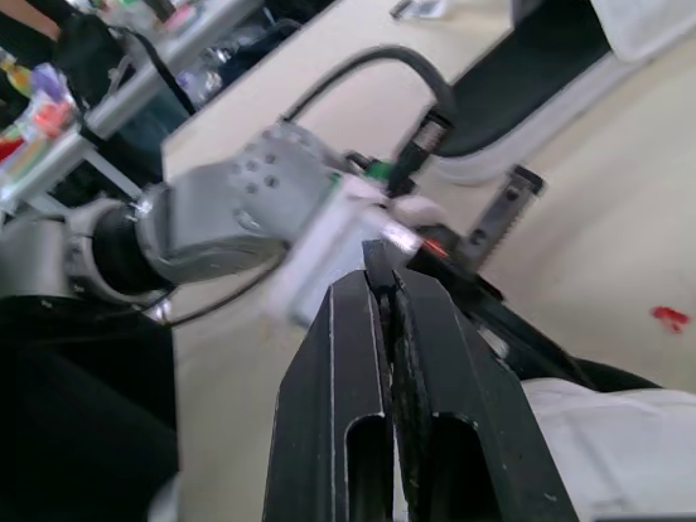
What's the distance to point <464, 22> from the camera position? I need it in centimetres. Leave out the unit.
42
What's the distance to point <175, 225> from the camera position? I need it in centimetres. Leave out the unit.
26
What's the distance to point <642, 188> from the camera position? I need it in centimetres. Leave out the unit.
23
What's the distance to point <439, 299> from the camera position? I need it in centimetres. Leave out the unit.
8
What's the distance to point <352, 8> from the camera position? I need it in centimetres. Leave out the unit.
59
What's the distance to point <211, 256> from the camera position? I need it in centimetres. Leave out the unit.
26
